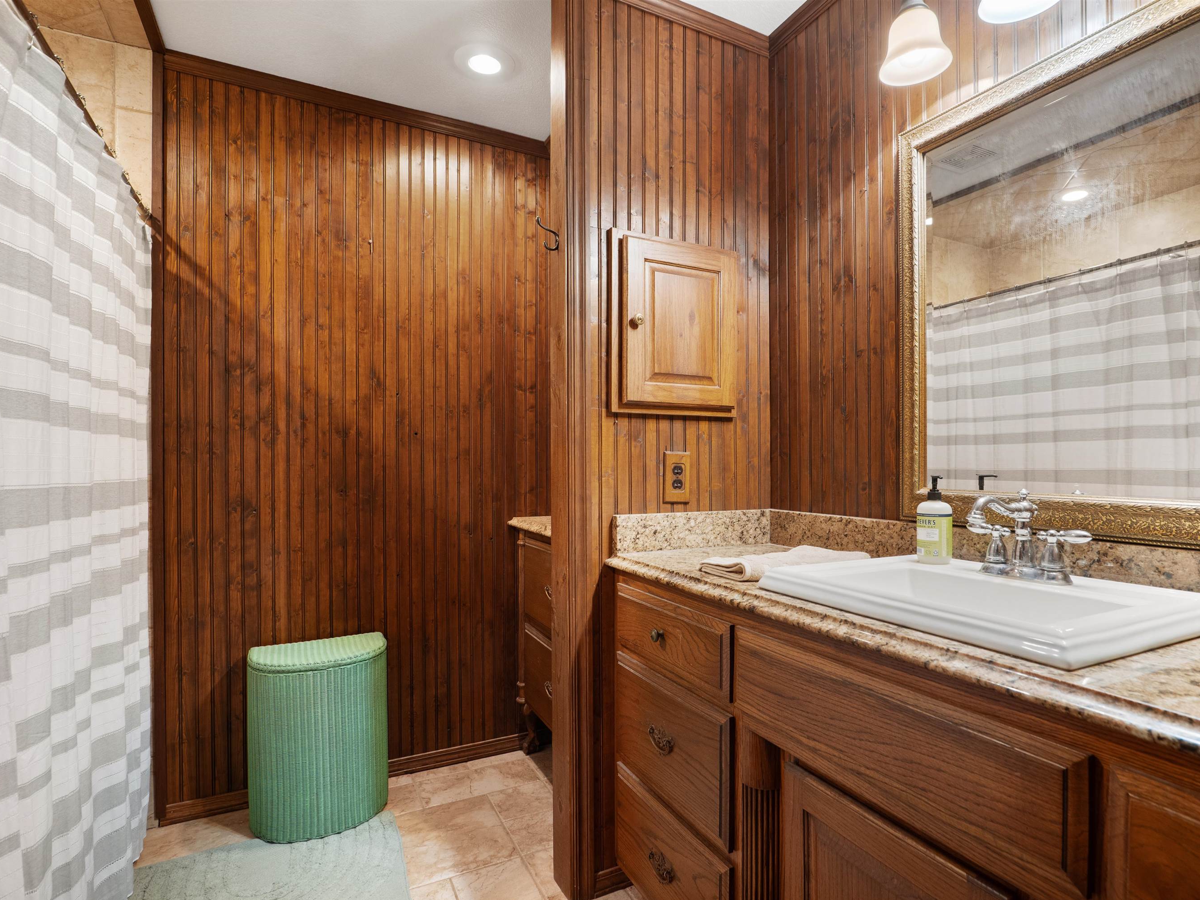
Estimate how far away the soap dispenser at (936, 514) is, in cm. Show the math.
Edge pixels: (934, 475), (934, 564)
Actual span: about 19.3 cm
Apparent span = 564 - 475 = 89 px
Focal length: about 610 px
Distance = focal length * actual span / apparent span = 610 * 19.3 / 89 = 132.3 cm
